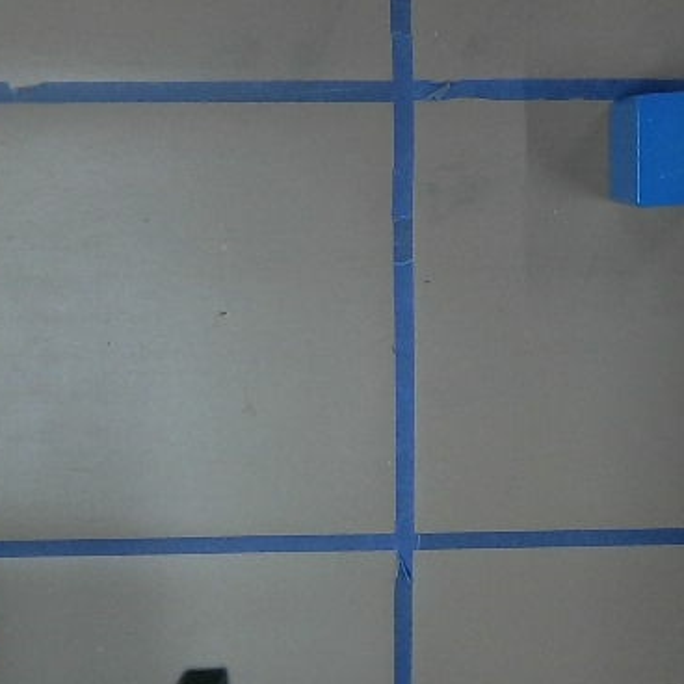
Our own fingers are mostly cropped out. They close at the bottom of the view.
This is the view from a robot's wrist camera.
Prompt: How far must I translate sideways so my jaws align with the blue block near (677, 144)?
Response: right: 10.1 cm

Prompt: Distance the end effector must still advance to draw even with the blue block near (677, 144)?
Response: 24.4 cm

